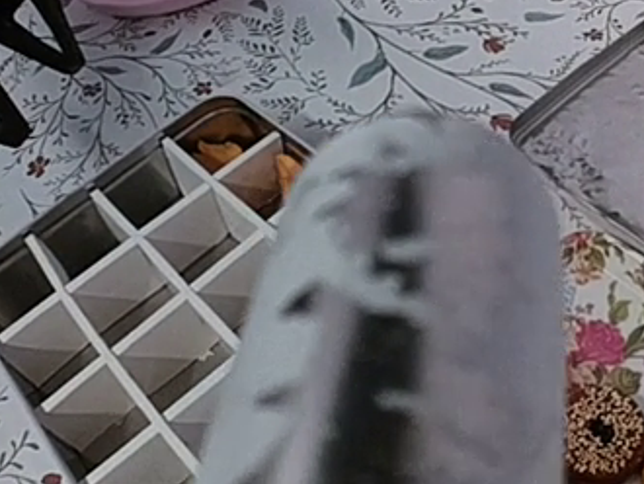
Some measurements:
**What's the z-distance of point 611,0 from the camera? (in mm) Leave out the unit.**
442

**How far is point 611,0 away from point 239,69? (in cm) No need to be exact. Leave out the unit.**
28

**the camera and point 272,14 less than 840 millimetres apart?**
yes

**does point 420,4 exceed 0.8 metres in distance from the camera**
no

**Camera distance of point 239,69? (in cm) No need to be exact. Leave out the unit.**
45

